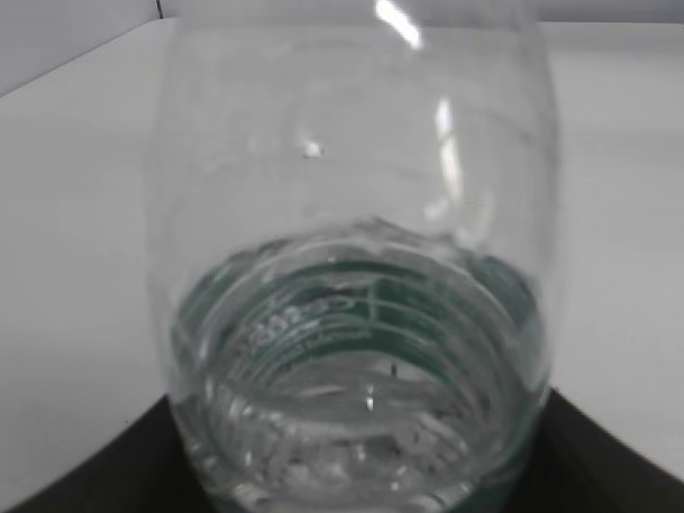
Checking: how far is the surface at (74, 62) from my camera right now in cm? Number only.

50.6

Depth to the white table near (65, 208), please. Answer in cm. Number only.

27.9

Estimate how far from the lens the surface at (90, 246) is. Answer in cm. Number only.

25.1

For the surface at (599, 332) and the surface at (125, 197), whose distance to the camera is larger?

surface at (125, 197)

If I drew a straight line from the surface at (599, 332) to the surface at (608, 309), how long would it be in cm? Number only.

1.4

